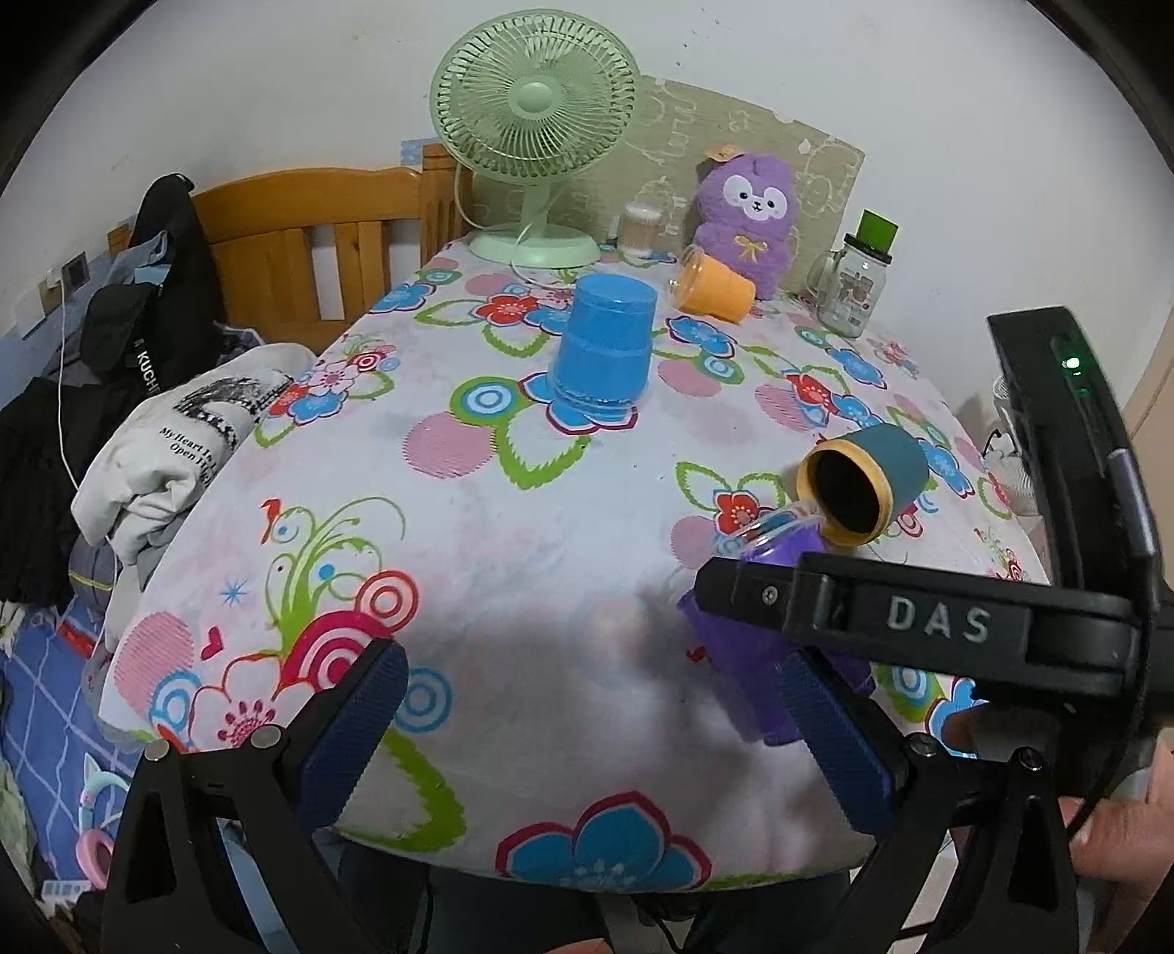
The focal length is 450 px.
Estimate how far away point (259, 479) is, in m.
0.217
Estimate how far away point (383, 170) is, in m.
0.484
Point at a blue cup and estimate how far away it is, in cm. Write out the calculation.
Position in the image: (605, 352)
Endpoints: (564, 331), (651, 357)
Size in pixels = √((651 − 564)² + (357 − 331)²) = 91 px
Actual size ≈ 5.9 cm
Distance = focal length × actual size / size in pixels = 450 × 5.9 / 91 = 29.2 cm
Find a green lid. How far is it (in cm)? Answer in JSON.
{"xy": [878, 233], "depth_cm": 41.3}
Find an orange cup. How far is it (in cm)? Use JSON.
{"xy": [706, 286], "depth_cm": 41.3}
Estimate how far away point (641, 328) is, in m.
0.270
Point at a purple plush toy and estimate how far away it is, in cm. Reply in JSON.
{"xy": [748, 203], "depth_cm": 46.6}
